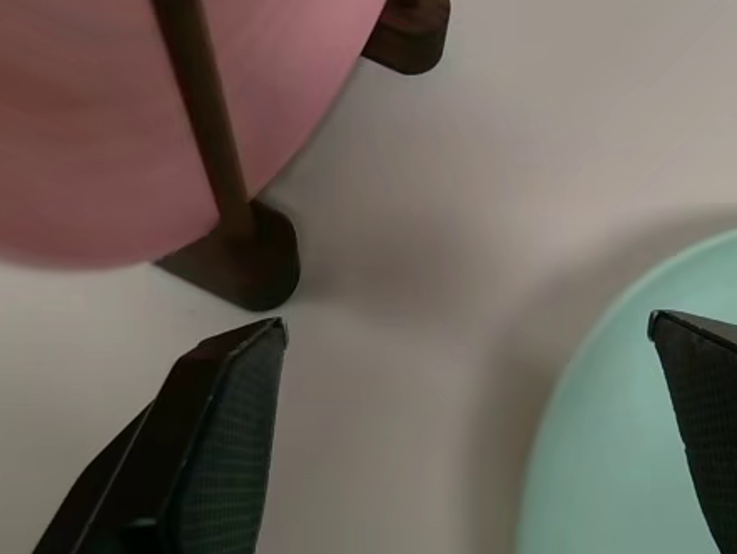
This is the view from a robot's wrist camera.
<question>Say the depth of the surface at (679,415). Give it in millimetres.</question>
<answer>95 millimetres.</answer>
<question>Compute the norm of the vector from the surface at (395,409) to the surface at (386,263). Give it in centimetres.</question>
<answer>4.1 centimetres.</answer>
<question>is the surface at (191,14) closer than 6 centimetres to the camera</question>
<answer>No.</answer>
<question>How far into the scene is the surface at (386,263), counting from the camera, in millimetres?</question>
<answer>184 millimetres.</answer>
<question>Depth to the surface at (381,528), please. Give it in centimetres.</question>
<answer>15.4 centimetres.</answer>
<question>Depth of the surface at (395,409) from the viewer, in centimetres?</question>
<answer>16.7 centimetres.</answer>
